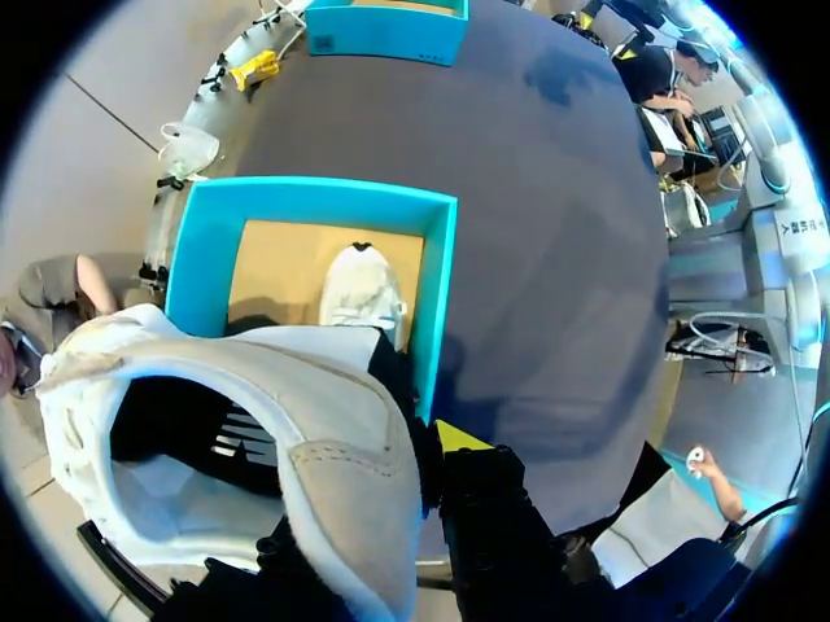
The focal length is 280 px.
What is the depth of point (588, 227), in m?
0.429
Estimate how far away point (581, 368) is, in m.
0.430
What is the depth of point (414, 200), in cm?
25.4
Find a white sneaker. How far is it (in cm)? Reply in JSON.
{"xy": [361, 294], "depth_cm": 30.0}
